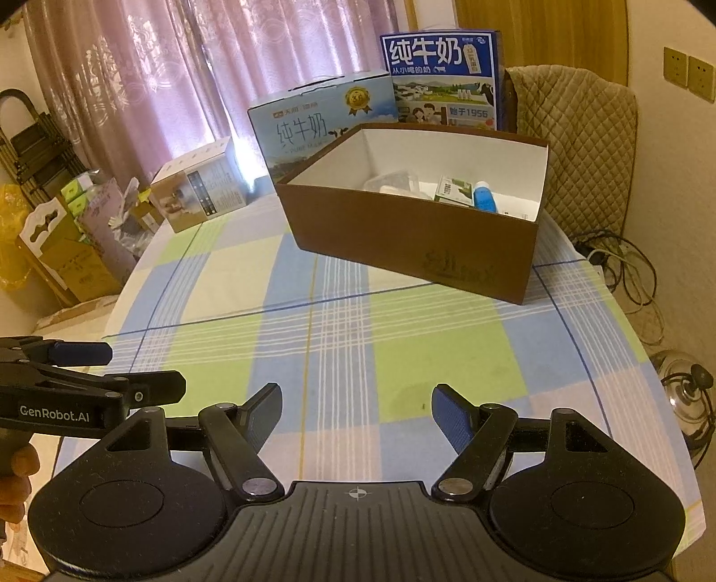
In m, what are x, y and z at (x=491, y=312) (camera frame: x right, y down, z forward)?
(0.155, 0.003, 0.367)

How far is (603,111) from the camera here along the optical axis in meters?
0.551

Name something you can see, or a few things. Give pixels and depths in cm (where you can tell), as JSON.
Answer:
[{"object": "blue bottle", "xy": [486, 197], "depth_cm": 47.5}, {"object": "quilted chair", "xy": [581, 134], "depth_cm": 60.3}, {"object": "green-and-white carton", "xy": [454, 191], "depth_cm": 45.0}, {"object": "clear plastic container", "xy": [392, 181]}]

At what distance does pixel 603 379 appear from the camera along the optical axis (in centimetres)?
27.3

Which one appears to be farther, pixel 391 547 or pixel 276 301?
pixel 276 301

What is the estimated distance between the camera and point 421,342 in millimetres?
360

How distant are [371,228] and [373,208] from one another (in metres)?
0.032

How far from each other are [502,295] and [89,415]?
391 mm

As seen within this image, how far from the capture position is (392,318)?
39.1 centimetres

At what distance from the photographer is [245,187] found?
676 mm

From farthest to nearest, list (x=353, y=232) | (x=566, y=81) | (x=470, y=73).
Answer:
(x=566, y=81) → (x=470, y=73) → (x=353, y=232)

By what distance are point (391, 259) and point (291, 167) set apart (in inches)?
13.28

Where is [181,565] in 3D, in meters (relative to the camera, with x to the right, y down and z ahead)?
(-0.026, 0.038, 0.034)

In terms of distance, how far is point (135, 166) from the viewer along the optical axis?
1402 millimetres

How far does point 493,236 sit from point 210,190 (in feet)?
1.837

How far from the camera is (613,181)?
2.197 feet

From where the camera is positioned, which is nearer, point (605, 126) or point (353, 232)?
point (353, 232)

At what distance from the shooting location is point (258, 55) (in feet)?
3.687
